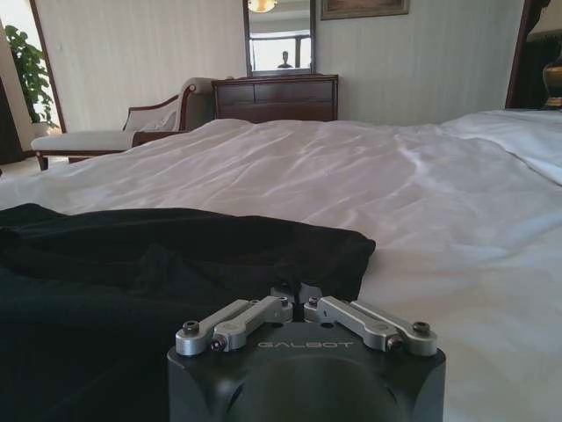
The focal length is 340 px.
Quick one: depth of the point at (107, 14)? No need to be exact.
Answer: 141 in
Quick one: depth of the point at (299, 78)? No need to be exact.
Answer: 120 in
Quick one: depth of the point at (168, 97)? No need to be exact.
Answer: 149 in
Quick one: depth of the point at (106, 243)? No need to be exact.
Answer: 15 in
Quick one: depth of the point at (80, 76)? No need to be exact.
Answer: 152 in
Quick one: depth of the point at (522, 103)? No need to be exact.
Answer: 119 in
